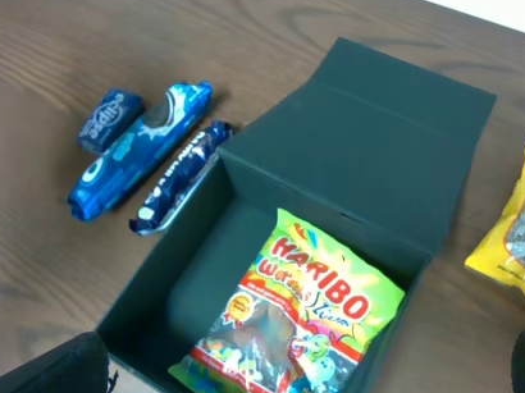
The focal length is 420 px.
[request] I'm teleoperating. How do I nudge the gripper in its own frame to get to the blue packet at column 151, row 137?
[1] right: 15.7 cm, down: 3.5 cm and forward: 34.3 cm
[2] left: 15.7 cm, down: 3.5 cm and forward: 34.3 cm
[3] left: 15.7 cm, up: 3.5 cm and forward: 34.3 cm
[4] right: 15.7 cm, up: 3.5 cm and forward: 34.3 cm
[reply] [2] left: 15.7 cm, down: 3.5 cm and forward: 34.3 cm
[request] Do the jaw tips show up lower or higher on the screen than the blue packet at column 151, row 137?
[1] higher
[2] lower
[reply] [2] lower
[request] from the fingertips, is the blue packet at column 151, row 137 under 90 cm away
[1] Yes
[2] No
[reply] [1] Yes
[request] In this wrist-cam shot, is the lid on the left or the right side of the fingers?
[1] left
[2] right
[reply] [2] right
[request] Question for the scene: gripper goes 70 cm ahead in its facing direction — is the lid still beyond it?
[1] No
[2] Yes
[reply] [1] No
